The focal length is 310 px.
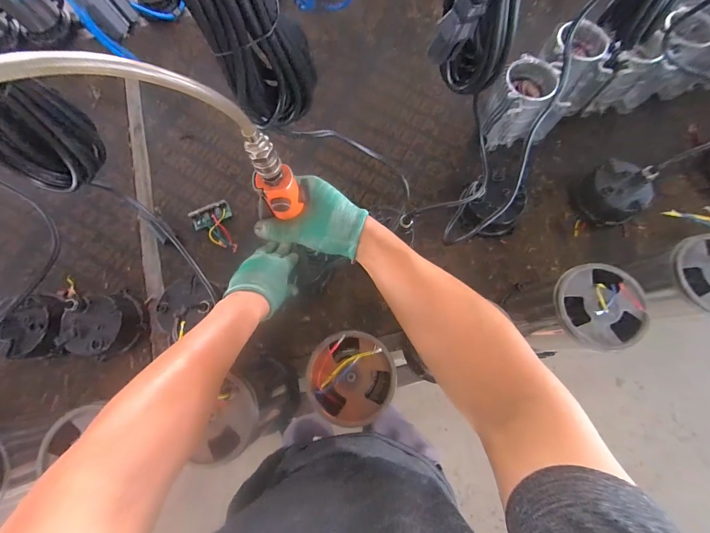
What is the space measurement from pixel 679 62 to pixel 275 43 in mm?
777

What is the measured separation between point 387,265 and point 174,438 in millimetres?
262

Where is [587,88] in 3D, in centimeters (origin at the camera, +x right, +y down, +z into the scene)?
(47.6, -36.4, 63.6)

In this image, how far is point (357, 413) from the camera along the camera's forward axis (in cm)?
40.1

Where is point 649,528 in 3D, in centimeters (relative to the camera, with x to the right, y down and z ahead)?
(18.0, 15.9, 18.9)

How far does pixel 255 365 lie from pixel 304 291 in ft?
0.55

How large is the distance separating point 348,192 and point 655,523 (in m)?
0.63

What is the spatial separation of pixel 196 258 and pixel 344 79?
528mm

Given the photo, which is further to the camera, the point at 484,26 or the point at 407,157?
the point at 407,157

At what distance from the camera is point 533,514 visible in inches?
8.24

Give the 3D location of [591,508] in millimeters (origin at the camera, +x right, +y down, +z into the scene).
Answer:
(149, 153, 196)

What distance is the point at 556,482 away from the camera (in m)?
0.21

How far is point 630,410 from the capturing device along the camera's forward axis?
1267 mm

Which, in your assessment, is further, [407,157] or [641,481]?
[641,481]

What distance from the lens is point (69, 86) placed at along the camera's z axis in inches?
27.39

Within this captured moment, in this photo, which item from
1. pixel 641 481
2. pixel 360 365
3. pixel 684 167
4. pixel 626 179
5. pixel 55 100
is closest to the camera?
pixel 55 100

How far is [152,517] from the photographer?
0.833 feet

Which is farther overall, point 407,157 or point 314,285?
point 407,157

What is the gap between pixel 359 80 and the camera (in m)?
0.72

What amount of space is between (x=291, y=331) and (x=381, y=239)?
35.6 centimetres

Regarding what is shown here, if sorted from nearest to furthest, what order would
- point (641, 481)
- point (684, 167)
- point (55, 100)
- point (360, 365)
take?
point (55, 100) → point (360, 365) → point (684, 167) → point (641, 481)

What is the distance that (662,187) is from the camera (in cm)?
73.2

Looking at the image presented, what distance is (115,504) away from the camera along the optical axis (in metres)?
0.23
